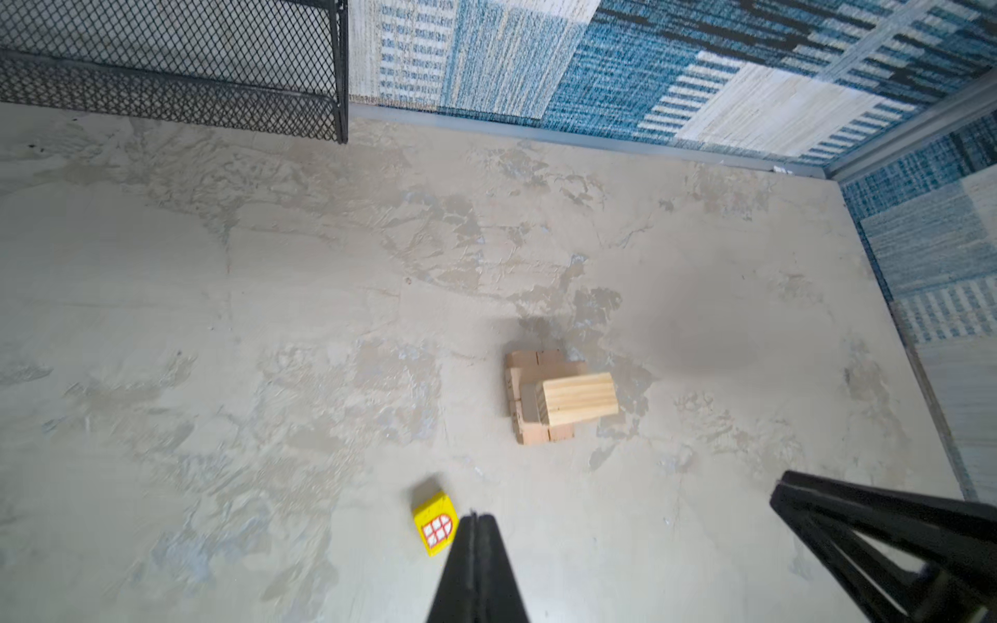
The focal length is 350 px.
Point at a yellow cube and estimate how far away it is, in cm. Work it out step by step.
Location: (434, 515)
Opposite edges: (419, 531), (457, 514)
Apparent size = √((457 - 419)² + (531 - 514)²) = 42 px
Physical size ≈ 2.9 cm
Depth = focal length × physical size / apparent size = 350 × 2.9 / 42 = 24.2 cm
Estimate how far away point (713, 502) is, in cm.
34.9
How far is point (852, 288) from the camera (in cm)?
50.6
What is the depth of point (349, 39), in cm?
32.8
